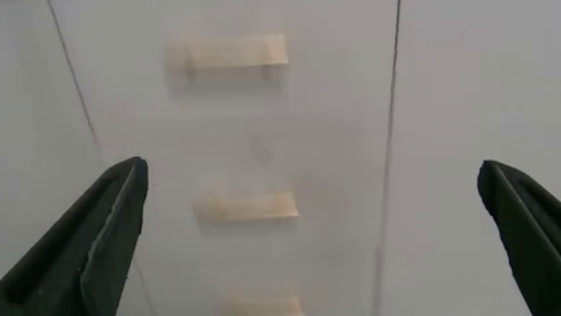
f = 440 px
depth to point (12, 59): 530 mm.
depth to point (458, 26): 497 mm.
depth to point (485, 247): 654 mm.
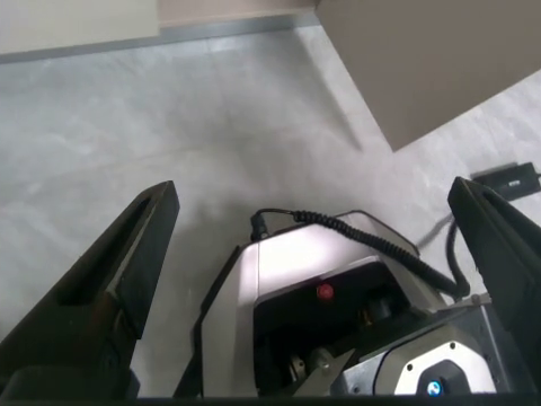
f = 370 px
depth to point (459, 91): 633 mm.
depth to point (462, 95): 628 mm.
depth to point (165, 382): 777 mm.
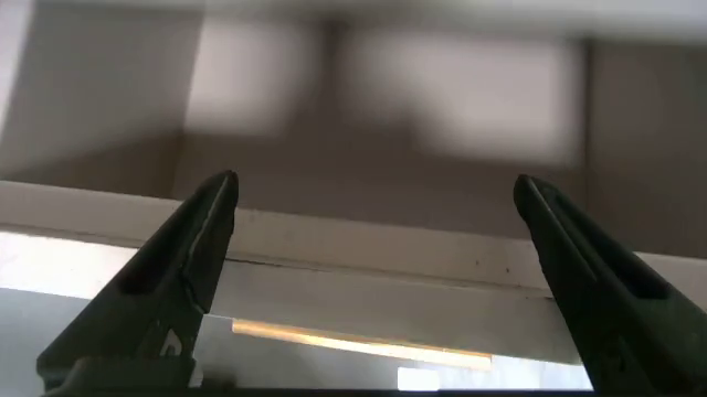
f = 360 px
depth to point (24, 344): 669 mm.
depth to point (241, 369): 623 mm.
